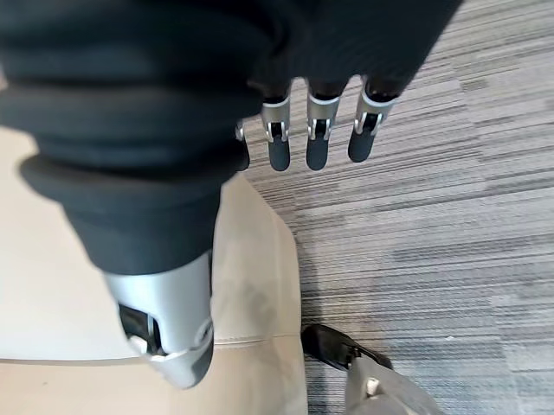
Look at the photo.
Q1. Give me the depth of pixel x=536, y=314. Answer in mm. Format: JSON
A1. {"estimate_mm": 477}

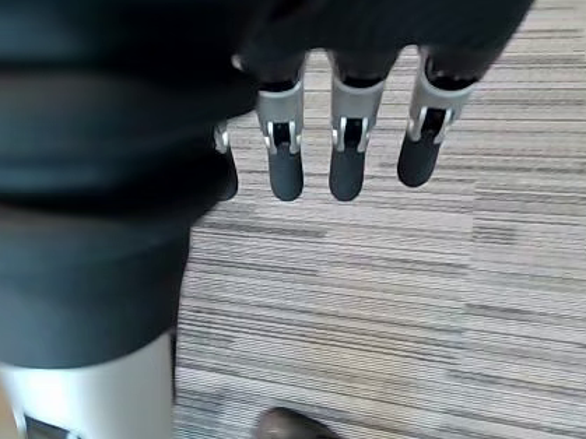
Q2. Give me the depth of pixel x=400, y=390. Answer in mm. Format: JSON
A2. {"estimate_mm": 545}

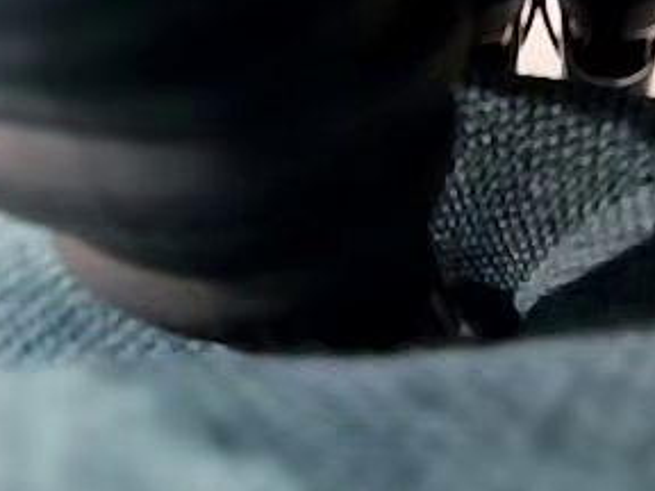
Q3. Give me the depth of pixel x=585, y=194. Answer in mm. Format: JSON
A3. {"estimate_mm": 76}

